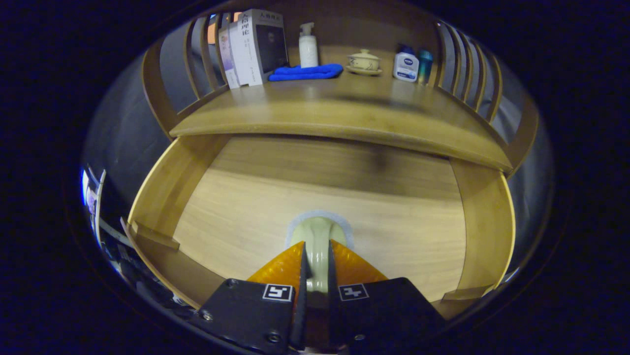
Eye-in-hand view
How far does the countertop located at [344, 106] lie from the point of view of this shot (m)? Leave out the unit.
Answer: 0.156
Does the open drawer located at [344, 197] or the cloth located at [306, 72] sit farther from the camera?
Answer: cloth
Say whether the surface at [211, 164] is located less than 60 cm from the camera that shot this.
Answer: Yes
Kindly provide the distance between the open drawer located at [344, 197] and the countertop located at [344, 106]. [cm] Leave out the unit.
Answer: 13.2
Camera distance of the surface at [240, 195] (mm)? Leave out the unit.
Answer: 221
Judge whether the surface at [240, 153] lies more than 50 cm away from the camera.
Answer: No
